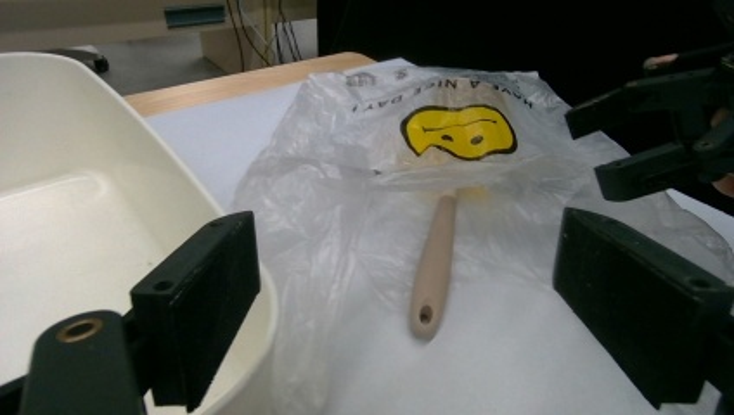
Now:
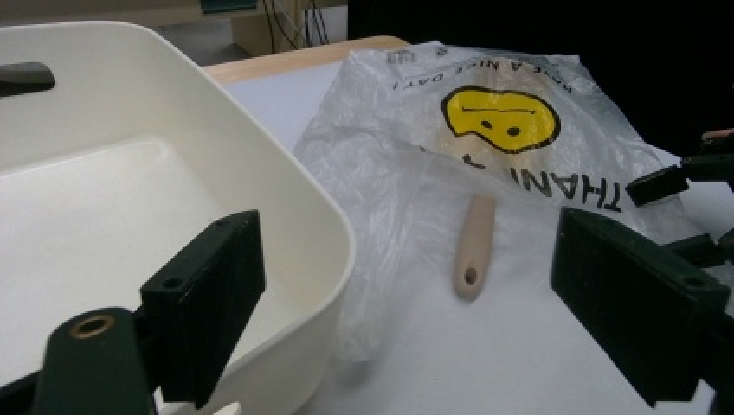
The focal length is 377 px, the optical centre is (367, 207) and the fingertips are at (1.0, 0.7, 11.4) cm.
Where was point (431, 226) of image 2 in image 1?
[387, 260]
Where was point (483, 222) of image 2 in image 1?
[441, 251]
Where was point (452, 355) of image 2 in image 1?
[406, 404]
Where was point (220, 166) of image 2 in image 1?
[156, 208]
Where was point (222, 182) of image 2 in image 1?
[160, 221]
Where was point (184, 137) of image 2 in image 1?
[120, 172]
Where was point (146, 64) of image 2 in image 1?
[76, 97]
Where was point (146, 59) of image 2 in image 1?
[76, 92]
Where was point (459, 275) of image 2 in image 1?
[414, 314]
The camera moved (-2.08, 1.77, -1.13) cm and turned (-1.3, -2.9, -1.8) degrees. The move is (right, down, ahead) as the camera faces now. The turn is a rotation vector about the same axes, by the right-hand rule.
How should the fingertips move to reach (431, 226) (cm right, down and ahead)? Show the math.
Same point in image 1: (387, 260)
Lens distortion: small
Corrected for the turn = (387, 260) rotated by (1.3, 2.9, 1.8) degrees = (405, 252)
Parallax in x = 405 - 431 = -26 px
Pixels from centre = 405 - 367 = 38 px
Depth = (focal length * move right - pixels from centre * move ahead) / parallax = (377 * (-2.08) - 38 * (-1.13)) / (-26) = (-784.16 - (-42.94)) / (-26) = -741.22 / (-26) = 28.5 cm
Right of the camera = (x - centre x) * depth / focal length = (431 - 367) * 28.5 / 377 = 4.8 cm
Down from the camera = (y - centre y) * depth / focal length = (226 - 207) * 28.5 / 377 = 1.4 cm
Offset = (right, down, depth) - fingertips = (4.8, 1.4, 28.5) - (1.0, 0.7, 11.4) = (3.8, 0.7, 17.1) cm
Between the fingers? no
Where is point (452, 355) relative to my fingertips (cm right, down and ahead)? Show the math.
Same point in image 1: (406, 404)
Lens distortion: small
Corrected for the turn = (406, 404) rotated by (1.3, 2.9, 1.8) degrees = (419, 396)
Parallax in y = 396 - 355 = 41 px
Pixels from centre = 396 - 207 = 189 px
Depth = (focal length * move down - pixels from centre * move ahead) / parallax = (377 * 1.77 - 189 * (-1.13)) / 41 = (667.29 - (-213.57)) / 41 = 880.86 / 41 = 21.5 cm
Right of the camera = (x - centre x) * depth / focal length = (452 - 367) * 21.5 / 377 = 4.8 cm
Down from the camera = (y - centre y) * depth / focal length = (355 - 207) * 21.5 / 377 = 8.4 cm
Offset = (right, down, depth) - fingertips = (4.8, 8.4, 21.5) - (1.0, 0.7, 11.4) = (3.8, 7.7, 10.1) cm
Between the fingers? no
